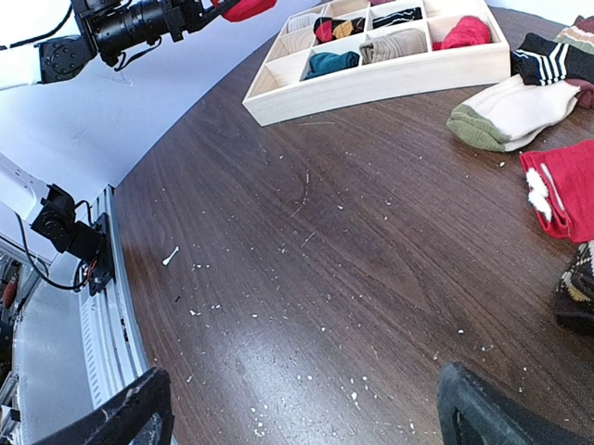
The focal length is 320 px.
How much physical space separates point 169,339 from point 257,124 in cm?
31.9

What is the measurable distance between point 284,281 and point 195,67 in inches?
21.77

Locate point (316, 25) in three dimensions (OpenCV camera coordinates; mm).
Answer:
(23, -296, 418)

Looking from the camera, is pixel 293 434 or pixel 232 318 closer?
pixel 293 434

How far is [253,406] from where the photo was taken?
238mm

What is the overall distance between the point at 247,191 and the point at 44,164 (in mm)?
550

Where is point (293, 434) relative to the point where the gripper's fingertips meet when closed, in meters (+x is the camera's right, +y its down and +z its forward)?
(-0.007, 0.115, 0.119)

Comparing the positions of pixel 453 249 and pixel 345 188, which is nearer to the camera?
pixel 453 249

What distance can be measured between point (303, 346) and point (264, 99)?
0.306 meters

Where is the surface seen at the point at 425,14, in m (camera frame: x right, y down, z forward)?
(0.165, -0.273, 0.335)

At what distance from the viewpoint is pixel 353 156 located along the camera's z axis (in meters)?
0.329

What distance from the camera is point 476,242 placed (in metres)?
0.222

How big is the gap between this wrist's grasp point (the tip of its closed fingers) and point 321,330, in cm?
16.1

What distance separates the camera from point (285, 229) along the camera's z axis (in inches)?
12.71

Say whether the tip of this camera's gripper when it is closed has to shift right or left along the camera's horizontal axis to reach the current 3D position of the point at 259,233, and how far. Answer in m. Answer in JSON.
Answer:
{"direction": "left", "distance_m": 0.046}

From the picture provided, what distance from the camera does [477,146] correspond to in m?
0.248

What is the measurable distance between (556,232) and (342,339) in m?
0.186

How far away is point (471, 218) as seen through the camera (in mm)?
233

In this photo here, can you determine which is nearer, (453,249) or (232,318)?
(453,249)

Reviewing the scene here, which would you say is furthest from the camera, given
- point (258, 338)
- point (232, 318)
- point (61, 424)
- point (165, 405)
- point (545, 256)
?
point (61, 424)

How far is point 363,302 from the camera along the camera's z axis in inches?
9.60

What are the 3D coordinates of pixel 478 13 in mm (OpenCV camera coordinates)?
(216, -252, 286)

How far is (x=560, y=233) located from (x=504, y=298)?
2.58 inches

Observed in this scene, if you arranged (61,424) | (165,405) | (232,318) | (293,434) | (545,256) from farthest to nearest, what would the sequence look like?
(61,424) → (232,318) → (293,434) → (545,256) → (165,405)

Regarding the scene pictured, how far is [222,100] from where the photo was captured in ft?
1.853

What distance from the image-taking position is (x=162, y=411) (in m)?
0.084

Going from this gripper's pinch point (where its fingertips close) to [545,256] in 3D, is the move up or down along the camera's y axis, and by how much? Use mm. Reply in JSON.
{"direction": "up", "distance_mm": 28}
